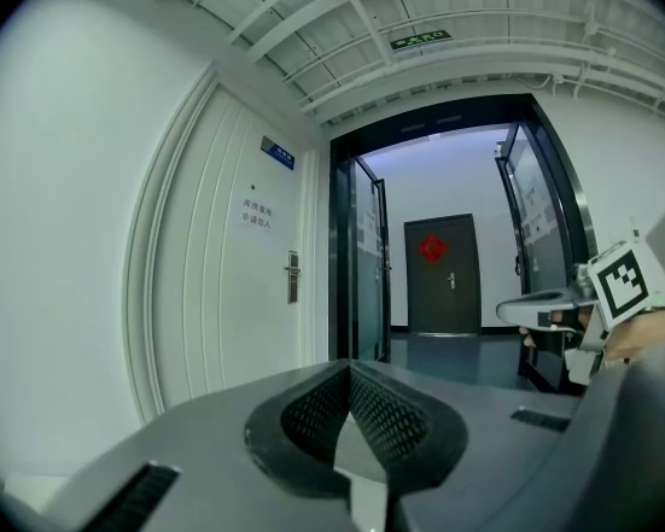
Query: how far away is the red ornament at (433, 247) from the camera in this shot
I need it in m. Digits only.
Result: 3.45
Query: Compute the depth difference, the spot at (430, 315) minus the spot at (353, 299). I need it in m. Digits only.
Result: 1.94
Query: Pick the nearer of the spot at (311, 319) and the spot at (472, 187).
Result: spot at (311, 319)
Query: quick q: the spot at (356, 118) farther from cam than the spot at (339, 352)?
Result: Yes
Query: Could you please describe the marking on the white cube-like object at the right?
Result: A black-and-white square marker pattern
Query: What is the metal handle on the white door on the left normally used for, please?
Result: It is normally used for opening and closing the door.
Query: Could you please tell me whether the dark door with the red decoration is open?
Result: No, the dark door with the red decoration is closed.
